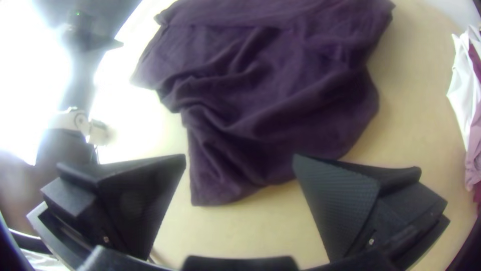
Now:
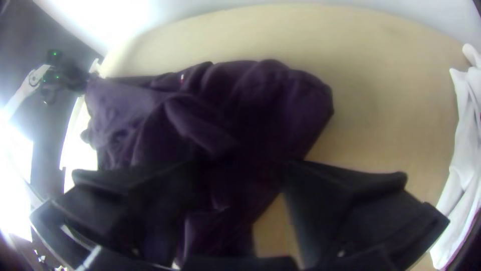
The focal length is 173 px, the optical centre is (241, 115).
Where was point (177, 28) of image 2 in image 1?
out of view
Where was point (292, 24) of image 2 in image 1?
out of view
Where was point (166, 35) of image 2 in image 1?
out of view
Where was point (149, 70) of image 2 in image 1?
out of view
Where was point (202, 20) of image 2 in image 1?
out of view
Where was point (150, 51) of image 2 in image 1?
out of view
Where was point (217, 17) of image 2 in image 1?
out of view
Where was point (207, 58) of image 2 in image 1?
out of view
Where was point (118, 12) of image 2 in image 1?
out of view
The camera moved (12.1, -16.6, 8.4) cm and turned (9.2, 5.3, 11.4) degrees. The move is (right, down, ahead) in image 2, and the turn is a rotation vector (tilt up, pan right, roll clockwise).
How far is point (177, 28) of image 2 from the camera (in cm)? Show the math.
Same point in image 1: out of view, so can't triangulate
Depth: about 30.3 cm
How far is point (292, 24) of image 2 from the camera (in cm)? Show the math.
Same point in image 1: out of view, so can't triangulate
Depth: about 18.9 cm
